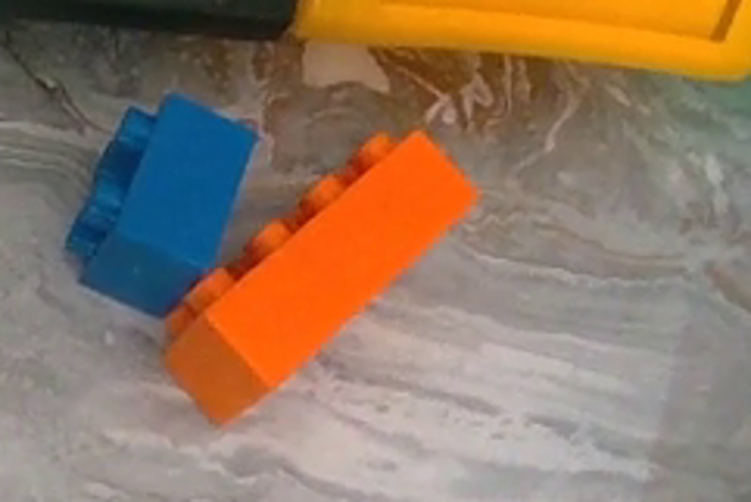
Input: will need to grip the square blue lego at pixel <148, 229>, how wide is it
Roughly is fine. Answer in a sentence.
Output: The real width of the square blue lego at pixel <148, 229> is roughly 0.03 m.
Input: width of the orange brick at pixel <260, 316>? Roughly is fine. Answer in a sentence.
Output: The width across the orange brick at pixel <260, 316> works out to 0.02 m.
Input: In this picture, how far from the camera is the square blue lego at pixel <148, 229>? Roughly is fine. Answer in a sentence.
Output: From the lens, the square blue lego at pixel <148, 229> is about 0.22 m away.
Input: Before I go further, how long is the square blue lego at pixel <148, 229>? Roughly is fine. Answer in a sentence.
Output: The longest visible dimension of the square blue lego at pixel <148, 229> is 0.04 m.
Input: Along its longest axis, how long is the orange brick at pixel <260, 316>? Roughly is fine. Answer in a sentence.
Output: Along its longest axis, the orange brick at pixel <260, 316> measures 0.07 m.
